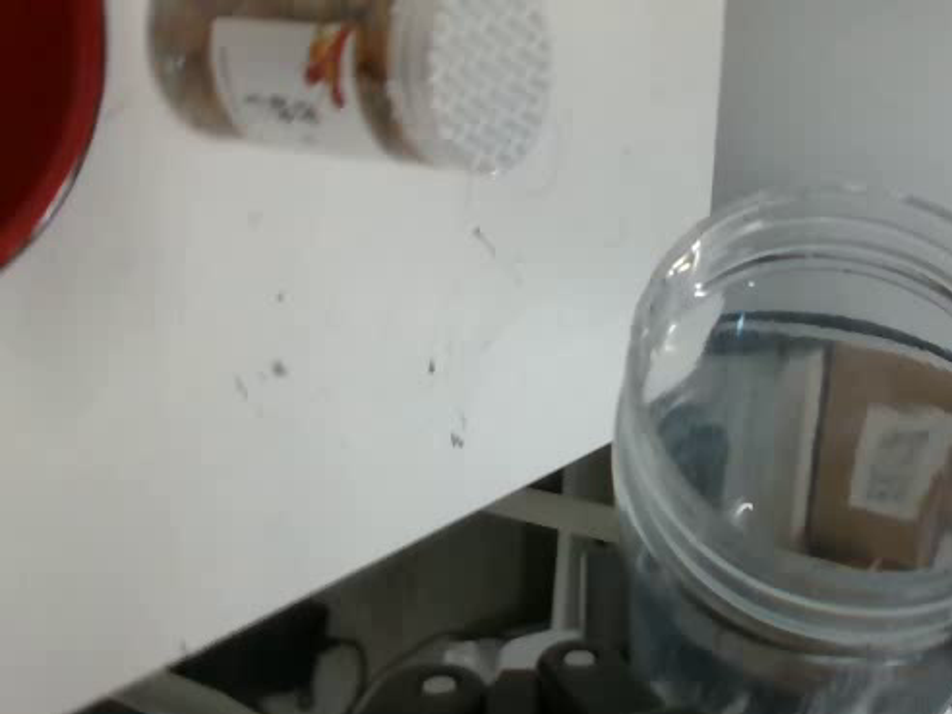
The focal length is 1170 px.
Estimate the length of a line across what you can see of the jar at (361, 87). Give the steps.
Actual size: about 13.1 cm
Edges: (161, 87), (548, 87)
Apparent size = 548 - 161 = 387 px
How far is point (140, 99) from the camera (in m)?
0.397
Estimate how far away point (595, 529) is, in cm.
129.0
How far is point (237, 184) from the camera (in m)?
0.439
